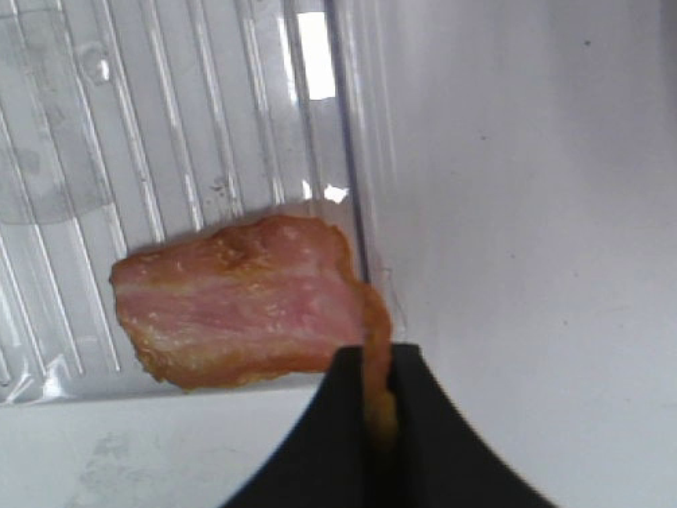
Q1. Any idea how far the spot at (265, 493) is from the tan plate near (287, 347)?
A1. I don't see a tan plate.

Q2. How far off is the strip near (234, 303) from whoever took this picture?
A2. That's 0.176m.

